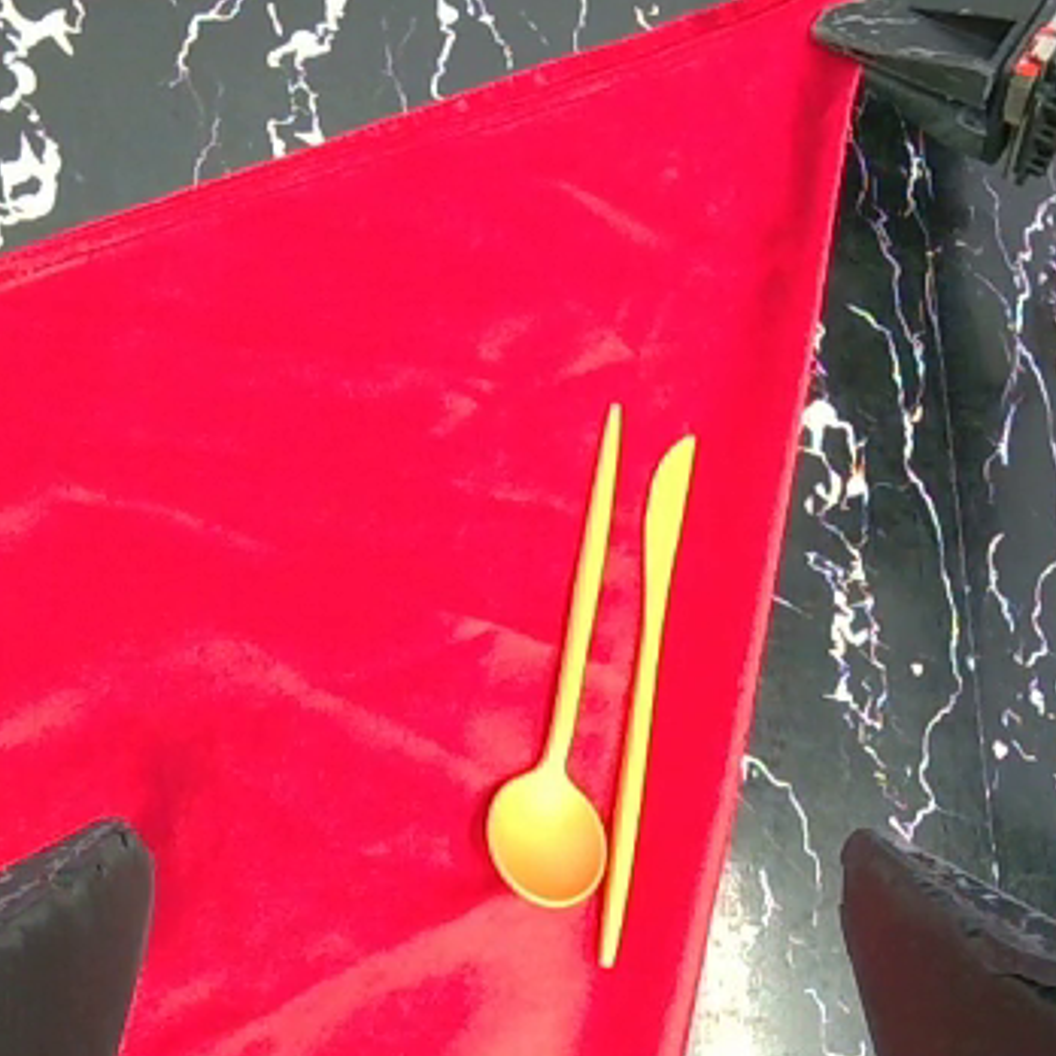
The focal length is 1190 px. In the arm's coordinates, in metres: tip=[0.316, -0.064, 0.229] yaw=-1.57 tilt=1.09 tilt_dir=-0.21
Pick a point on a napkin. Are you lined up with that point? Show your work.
Napkin: pixel (271, 538)
Going straight down, the gripper lands at: (235, 889)
Offset right in the picture ~ 0.005 m
Offset up in the picture ~ 0.107 m
Picture right, in the arm's axes = (cos(yaw), sin(yaw)) = (cos(-1.57), sin(-1.57)) = (0.001, -1.000)
Picture up, in the arm's axes = (-sin(yaw), cos(yaw)) = (1.000, 0.001)
Move = offset right * picture right + offset up * picture up = 0.005 * (0.001, -1.000) + 0.107 * (1.000, 0.001) = (0.107, -0.005) m
New position = tip + move = (0.316, -0.064) + (0.107, -0.005) = (0.423, -0.069) m
Length of the move = sqrt(0.107**2 + (-0.005)**2) = 0.107 m
Lined up (within 0.02 m)? 0.107 >= 0.02, so no
